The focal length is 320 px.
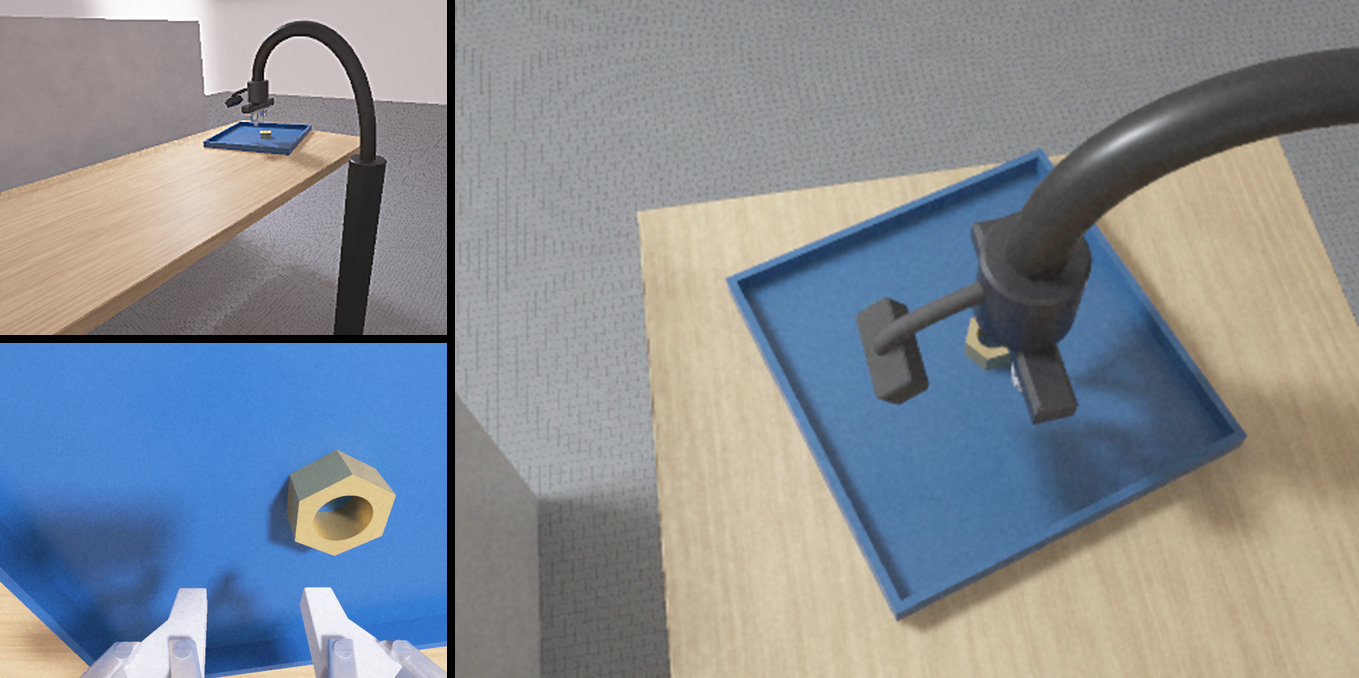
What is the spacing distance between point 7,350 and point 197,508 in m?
0.093

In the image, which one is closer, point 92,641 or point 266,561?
point 266,561

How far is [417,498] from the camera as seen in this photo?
15.4 cm

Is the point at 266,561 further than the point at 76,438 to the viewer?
Yes

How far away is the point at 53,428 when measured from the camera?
0.127 m

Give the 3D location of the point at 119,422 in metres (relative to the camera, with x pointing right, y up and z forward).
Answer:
(-0.041, 0.035, 0.126)

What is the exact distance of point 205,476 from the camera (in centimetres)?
14.3

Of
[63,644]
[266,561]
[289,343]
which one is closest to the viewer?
[289,343]

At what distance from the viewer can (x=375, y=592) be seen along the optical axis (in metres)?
0.200

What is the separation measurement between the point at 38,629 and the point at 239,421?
0.658 feet

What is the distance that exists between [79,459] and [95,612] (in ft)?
0.370

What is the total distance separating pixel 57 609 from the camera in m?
0.181

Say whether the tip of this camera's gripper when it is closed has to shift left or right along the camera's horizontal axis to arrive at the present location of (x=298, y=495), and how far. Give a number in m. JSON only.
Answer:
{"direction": "right", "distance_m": 0.021}

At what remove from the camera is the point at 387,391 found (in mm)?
121

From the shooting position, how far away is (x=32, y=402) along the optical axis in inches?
4.72

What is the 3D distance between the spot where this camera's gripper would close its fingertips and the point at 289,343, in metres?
0.087

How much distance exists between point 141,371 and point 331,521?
10.5 centimetres

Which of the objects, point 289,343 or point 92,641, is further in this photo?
point 92,641

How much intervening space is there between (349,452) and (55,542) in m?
0.150

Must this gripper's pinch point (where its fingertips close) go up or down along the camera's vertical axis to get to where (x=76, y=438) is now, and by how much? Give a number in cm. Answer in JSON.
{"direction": "up", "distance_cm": 5.7}

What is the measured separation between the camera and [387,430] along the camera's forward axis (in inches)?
5.18

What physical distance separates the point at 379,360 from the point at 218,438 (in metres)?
0.065

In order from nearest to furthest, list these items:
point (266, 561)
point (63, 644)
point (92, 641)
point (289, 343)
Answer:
point (289, 343)
point (266, 561)
point (92, 641)
point (63, 644)

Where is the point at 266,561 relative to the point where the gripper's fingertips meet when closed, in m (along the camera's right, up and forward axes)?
(0.014, 0.000, 0.076)

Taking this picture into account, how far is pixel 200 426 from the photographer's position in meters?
0.128

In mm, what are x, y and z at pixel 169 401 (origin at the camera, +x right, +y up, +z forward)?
(-20, 42, 121)

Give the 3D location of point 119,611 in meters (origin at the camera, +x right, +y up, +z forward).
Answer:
(-0.066, -0.065, 0.204)
